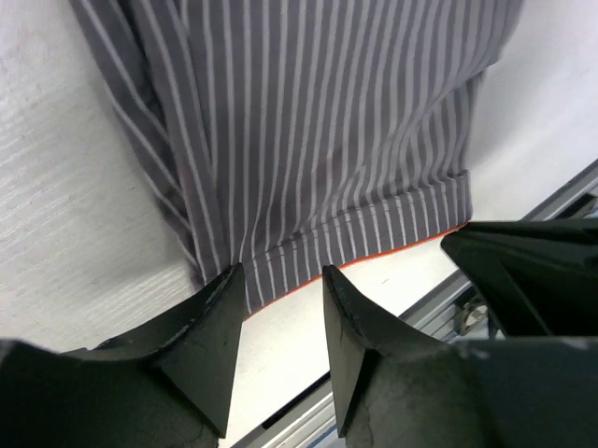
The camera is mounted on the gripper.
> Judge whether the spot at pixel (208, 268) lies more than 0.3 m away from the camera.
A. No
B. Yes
A.
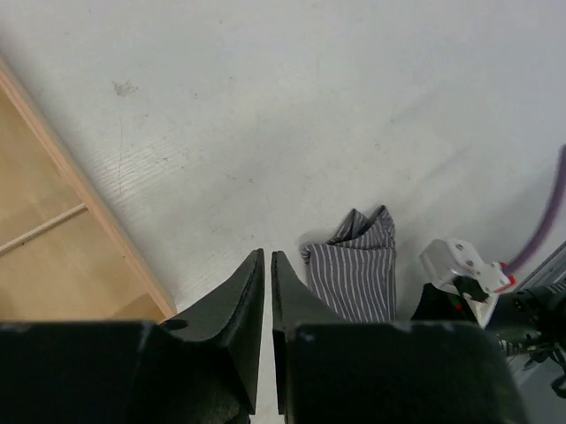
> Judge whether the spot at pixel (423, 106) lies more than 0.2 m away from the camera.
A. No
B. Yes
B.
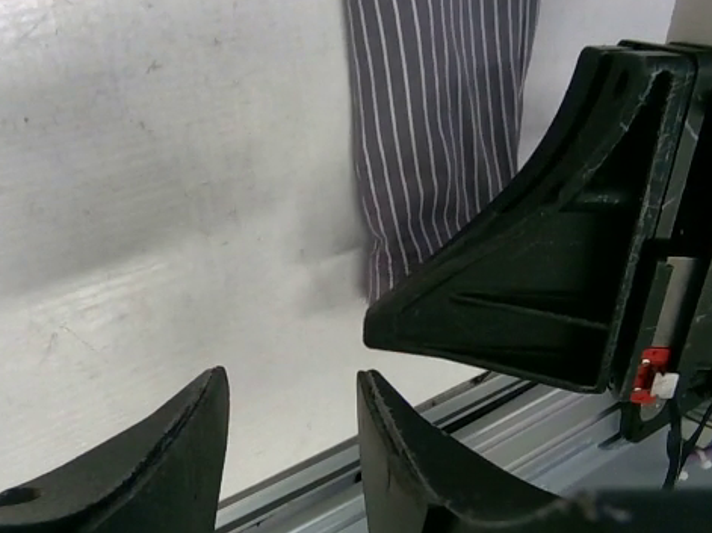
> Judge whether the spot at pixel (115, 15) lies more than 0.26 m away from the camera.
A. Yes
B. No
B.
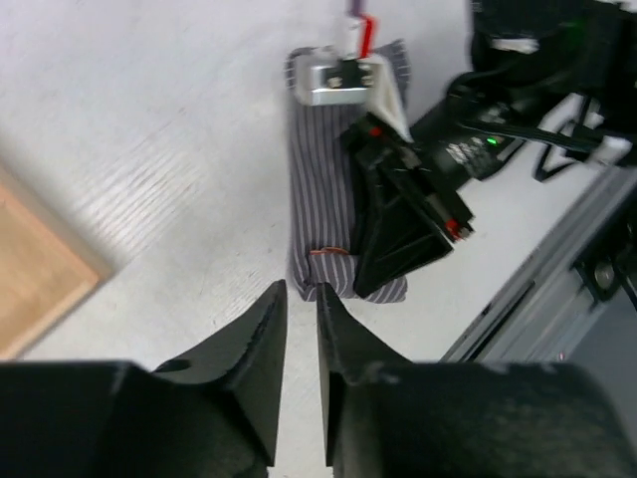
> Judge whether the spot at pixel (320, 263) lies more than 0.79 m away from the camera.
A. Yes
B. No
B.
